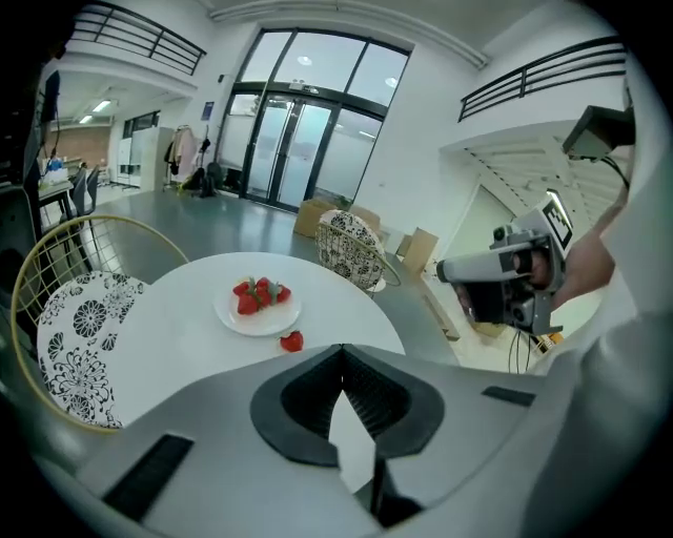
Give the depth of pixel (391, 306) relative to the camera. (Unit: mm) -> about 1640 mm
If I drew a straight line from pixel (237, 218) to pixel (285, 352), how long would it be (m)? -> about 2.838 m
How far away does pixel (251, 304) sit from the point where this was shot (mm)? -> about 231 mm
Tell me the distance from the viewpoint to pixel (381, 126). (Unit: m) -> about 2.335 m
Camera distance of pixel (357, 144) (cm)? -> about 271.3 cm
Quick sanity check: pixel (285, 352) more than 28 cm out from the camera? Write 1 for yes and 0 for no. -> 0
